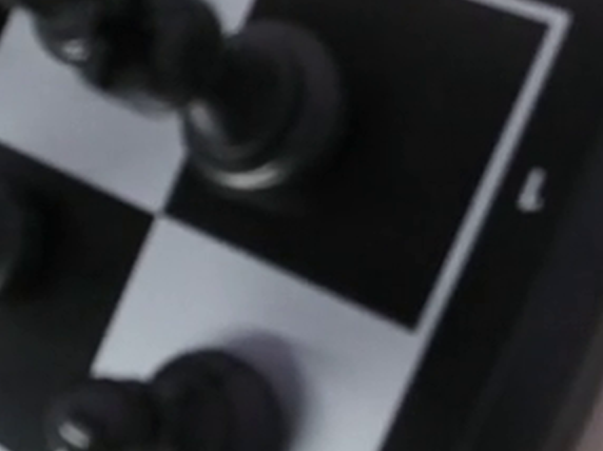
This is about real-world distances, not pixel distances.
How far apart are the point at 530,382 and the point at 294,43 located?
0.126ft

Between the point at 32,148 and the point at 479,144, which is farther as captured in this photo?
the point at 32,148

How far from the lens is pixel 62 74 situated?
0.12 m

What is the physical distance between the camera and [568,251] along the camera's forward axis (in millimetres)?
93

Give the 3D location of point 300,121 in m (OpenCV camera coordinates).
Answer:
(0.000, -0.010, 0.099)

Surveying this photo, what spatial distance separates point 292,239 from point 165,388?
20 millimetres

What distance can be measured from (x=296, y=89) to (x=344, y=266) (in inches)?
0.68

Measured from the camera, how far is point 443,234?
9.8cm

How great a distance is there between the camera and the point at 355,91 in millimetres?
105

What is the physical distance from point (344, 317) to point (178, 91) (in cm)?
2.7

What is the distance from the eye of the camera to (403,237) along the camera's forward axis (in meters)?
0.10

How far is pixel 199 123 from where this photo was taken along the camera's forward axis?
0.323 feet

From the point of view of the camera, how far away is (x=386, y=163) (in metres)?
0.10

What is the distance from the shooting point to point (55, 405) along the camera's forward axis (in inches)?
3.37

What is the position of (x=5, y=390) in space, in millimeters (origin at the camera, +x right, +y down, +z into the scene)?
(-33, 18, 117)

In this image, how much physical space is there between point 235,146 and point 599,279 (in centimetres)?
3.5

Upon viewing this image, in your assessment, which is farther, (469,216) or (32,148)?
(32,148)

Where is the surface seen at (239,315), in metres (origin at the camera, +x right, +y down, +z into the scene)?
(-0.006, 0.009, 0.106)

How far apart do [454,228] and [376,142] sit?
0.038 ft

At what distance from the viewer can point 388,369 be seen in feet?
0.32
